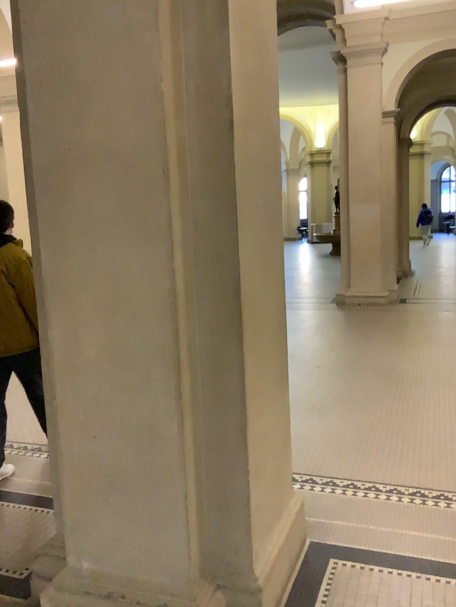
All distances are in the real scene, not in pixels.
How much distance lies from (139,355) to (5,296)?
1866 millimetres

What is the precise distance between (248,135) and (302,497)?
2037mm

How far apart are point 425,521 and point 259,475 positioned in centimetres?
111

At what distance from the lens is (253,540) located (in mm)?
2339

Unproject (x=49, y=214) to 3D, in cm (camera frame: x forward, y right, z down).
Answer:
(208, -65, -32)

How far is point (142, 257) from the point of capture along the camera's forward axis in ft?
6.49

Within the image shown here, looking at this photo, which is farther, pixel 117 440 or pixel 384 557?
pixel 384 557

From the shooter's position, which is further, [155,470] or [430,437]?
[430,437]

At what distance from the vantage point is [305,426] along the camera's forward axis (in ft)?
14.1

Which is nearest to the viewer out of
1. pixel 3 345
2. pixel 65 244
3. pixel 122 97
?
pixel 122 97

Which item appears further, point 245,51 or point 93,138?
point 245,51

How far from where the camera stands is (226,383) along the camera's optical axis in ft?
7.02

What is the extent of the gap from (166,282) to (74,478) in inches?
34.5

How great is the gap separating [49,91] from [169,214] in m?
0.61

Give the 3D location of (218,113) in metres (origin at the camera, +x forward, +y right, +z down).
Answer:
(2.00, -0.03, -0.66)

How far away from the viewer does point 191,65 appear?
2.01 metres

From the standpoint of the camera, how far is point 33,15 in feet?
6.56

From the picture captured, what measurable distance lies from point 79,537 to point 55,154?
4.82 feet

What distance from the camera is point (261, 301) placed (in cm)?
238

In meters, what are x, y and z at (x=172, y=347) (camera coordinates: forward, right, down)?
(2.05, -0.20, 0.16)

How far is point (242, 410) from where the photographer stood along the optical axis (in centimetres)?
221

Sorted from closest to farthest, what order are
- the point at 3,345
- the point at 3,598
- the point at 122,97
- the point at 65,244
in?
1. the point at 122,97
2. the point at 65,244
3. the point at 3,598
4. the point at 3,345

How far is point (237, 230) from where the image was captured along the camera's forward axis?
6.79ft
